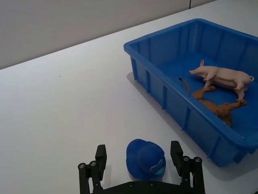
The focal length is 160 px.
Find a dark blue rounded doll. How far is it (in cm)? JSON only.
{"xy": [146, 158], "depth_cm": 15.9}
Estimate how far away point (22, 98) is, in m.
0.307
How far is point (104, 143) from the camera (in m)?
0.218
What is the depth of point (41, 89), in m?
0.322
